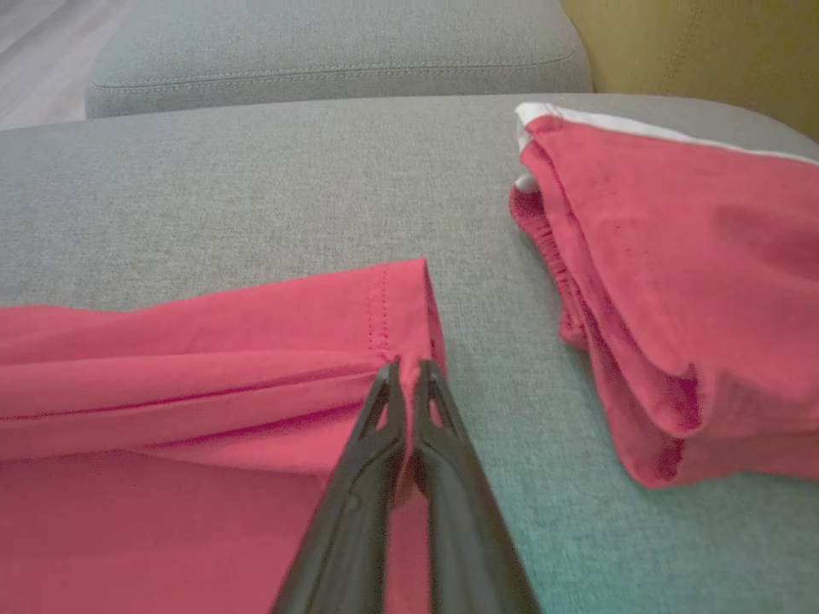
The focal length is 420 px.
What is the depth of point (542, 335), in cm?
15.9
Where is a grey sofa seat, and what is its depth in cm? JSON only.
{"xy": [195, 54], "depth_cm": 40.1}
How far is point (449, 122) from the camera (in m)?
0.261
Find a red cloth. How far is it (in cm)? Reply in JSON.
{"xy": [757, 312], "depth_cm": 11.7}
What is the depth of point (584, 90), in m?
0.430
